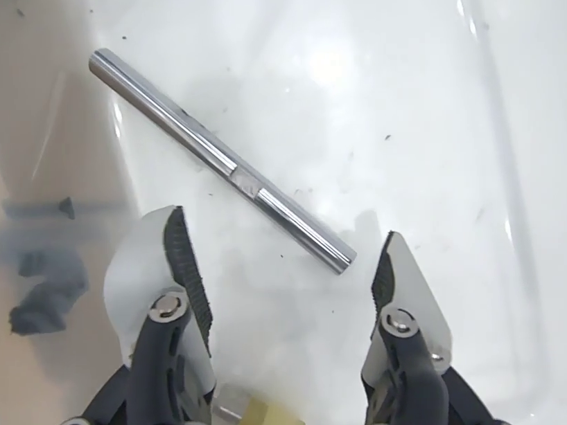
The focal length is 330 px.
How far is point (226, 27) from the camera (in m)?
0.151
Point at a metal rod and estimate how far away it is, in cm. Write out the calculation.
Location: (222, 163)
Edges: (93, 53), (349, 265)
Size in pixels = sqrt((349 - 93)**2 + (265 - 53)**2) = 332 px
Physical size ~ 16.1 cm
Distance = focal length * physical size / size in pixels = 330 * 16.1 / 332 = 16.0 cm
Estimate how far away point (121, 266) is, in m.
0.096
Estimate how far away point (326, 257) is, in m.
0.158
